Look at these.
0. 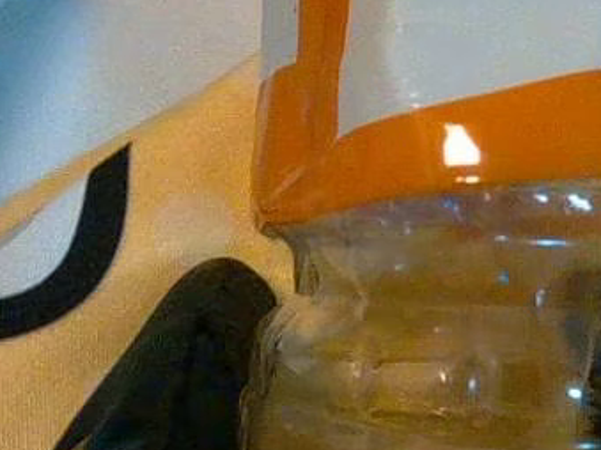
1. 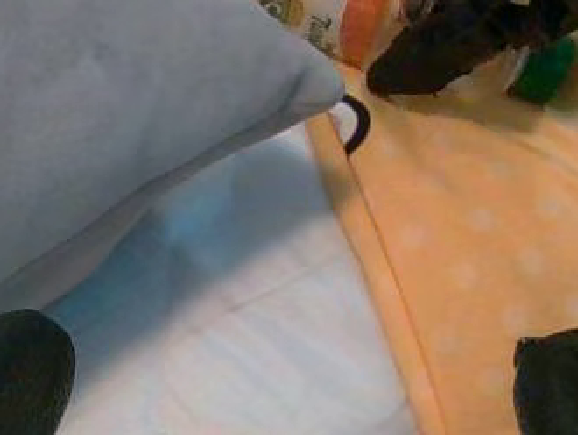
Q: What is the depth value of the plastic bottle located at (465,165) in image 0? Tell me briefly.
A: It's about 0.06 m away.
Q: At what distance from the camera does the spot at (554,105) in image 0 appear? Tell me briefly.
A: I'd estimate 0.06 m.
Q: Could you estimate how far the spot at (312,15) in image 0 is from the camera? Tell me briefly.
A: Somewhere near 0.07 m.
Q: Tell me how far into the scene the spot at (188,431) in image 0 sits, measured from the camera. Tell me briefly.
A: Estimated at 0.07 m.
